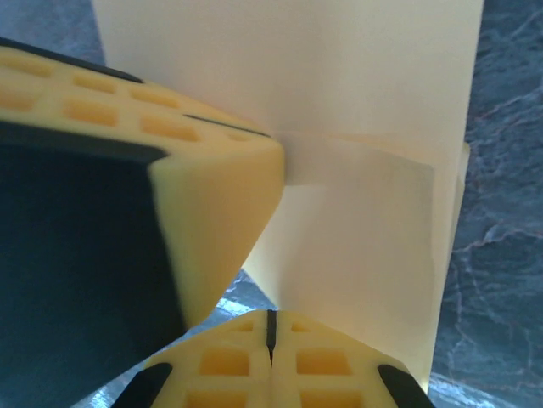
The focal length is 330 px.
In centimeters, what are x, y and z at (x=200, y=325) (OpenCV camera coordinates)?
(-2.8, 4.7, 12.6)

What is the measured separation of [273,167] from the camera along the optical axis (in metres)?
0.07

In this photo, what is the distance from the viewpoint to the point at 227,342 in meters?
0.07

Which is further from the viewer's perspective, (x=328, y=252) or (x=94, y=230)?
(x=328, y=252)

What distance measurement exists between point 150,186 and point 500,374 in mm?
87

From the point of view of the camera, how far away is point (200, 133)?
0.06 meters

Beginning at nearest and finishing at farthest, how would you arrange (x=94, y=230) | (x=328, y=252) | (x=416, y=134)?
(x=94, y=230), (x=416, y=134), (x=328, y=252)

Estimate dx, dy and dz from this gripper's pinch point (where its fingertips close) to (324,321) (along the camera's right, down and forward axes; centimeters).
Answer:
(1.4, -0.1, 0.2)

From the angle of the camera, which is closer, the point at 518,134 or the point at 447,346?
the point at 518,134

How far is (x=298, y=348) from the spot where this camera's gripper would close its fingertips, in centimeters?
2.5

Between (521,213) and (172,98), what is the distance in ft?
0.25

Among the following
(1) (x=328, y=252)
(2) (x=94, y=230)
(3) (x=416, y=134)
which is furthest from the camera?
(1) (x=328, y=252)

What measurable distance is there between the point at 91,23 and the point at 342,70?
0.08m

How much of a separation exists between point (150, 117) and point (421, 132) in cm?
5.1

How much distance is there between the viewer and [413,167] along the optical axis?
0.223 ft

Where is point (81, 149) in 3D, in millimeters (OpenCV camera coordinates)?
(-22, -6, 38)

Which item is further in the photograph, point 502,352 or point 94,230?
point 502,352

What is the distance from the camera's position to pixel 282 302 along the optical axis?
0.329 ft

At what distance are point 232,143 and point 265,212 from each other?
1.9 cm

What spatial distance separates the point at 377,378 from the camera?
59mm

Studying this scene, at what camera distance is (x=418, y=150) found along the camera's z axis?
6.6 cm

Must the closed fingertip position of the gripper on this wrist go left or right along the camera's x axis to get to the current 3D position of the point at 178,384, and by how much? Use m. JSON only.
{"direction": "left", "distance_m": 0.017}

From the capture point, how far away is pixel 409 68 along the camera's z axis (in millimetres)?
62

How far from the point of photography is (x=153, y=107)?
0.06m

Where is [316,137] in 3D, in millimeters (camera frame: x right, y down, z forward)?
(10, -15, 76)
